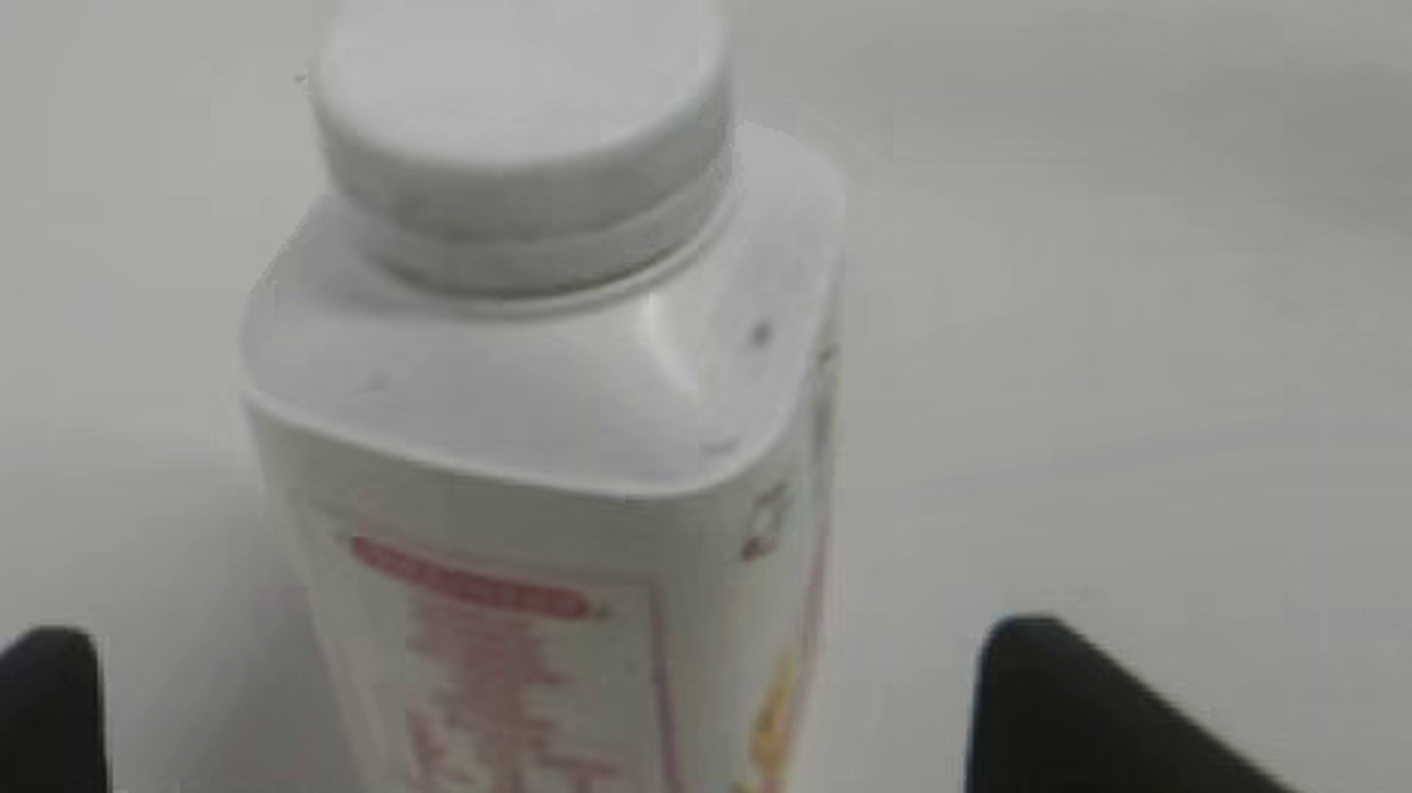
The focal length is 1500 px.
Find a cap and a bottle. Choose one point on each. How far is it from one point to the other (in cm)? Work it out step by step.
Cap: at (519, 89), depth: about 12.9 cm
Bottle: at (541, 343), depth: about 13.3 cm
Offset across the image: about 2.2 cm
Depth offset = 13.3 - 12.9 = 0.4 cm
Total distance = sqrt(offset across the image^2 + depth offset^2) = sqrt(2.2^2 + 0.4^2) = 2.2 cm
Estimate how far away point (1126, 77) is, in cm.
31.8
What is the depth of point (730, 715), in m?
0.16
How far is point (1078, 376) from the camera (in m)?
0.26
